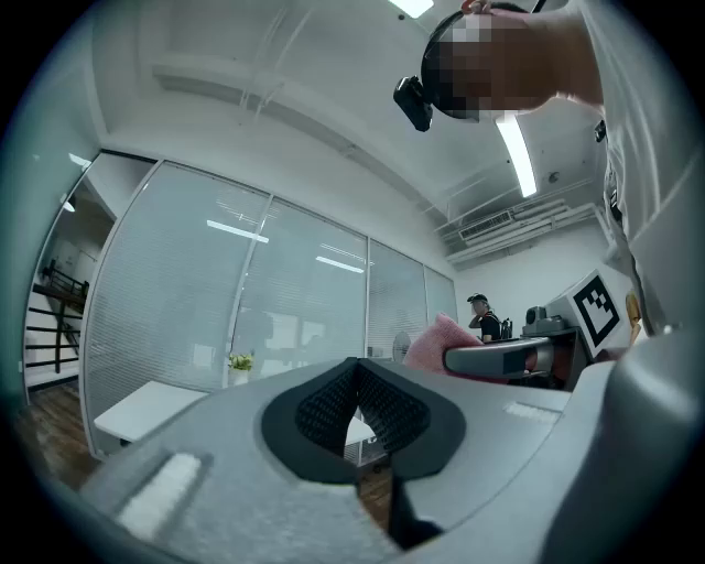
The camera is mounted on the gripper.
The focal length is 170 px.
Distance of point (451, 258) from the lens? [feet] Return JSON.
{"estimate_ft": 10.3}
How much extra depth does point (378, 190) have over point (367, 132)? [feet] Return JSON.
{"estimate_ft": 2.0}
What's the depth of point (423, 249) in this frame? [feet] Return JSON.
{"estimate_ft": 8.8}
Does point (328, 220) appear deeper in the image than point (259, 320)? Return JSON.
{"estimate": true}
